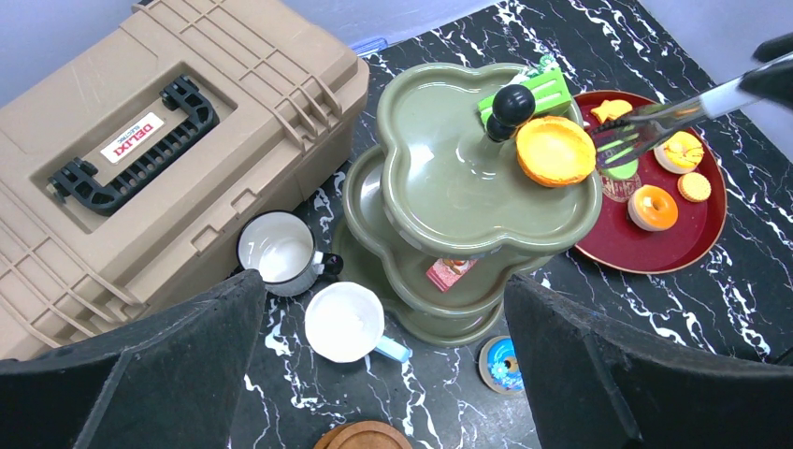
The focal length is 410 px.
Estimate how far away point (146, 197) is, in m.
0.340
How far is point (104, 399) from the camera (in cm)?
6.6
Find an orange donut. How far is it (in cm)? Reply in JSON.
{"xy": [651, 203], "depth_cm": 57.8}
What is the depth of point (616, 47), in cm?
71.5
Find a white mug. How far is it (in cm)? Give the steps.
Pixel: (345, 318)
Edge pixels: (358, 284), (358, 359)
Size in the image = 359 - 284 = 75 px
True size ≈ 7.6 cm
Depth = focal length × true size / size in the image = 410 × 7.6 / 75 = 41.5 cm
